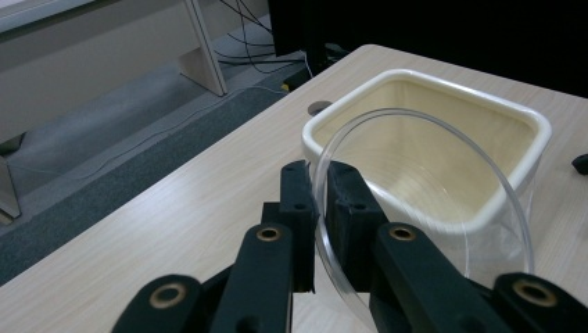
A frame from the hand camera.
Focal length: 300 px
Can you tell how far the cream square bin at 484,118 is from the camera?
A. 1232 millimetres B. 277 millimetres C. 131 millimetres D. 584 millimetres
B
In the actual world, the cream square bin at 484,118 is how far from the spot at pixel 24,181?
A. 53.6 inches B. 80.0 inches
B
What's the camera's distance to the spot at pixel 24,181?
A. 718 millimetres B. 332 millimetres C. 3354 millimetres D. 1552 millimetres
D
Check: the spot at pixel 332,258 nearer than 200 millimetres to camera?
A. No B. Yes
B
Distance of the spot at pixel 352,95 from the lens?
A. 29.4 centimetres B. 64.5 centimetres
A
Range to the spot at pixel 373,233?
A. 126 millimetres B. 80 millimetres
B
